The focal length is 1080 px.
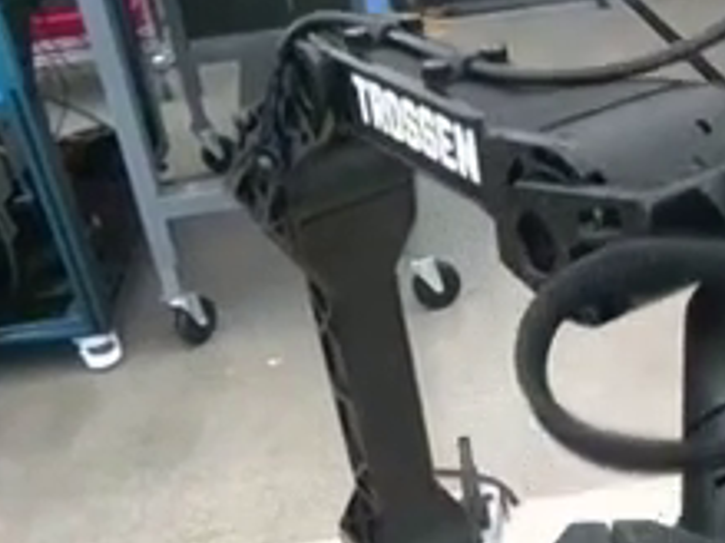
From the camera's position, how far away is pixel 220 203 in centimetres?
269.7

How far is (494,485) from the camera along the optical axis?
0.867 metres

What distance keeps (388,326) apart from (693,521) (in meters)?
0.331

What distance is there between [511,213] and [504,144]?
0.075ft

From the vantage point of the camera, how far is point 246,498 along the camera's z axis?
213.5 cm

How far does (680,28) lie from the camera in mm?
4314

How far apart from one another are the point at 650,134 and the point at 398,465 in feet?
1.125

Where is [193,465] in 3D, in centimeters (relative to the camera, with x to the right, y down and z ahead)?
(-34.1, 40.4, 225.2)

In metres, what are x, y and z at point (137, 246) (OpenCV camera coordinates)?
(-0.601, -0.060, 3.058)

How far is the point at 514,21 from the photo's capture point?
4.739 meters

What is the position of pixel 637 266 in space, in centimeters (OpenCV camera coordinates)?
(6.8, -0.1, 25.7)

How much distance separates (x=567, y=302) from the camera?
0.270m

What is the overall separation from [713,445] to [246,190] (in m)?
0.322

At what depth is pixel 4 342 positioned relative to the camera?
8.645 ft

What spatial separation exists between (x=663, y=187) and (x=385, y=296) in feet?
0.953

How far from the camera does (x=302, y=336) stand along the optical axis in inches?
103.41

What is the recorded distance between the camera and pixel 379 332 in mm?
561
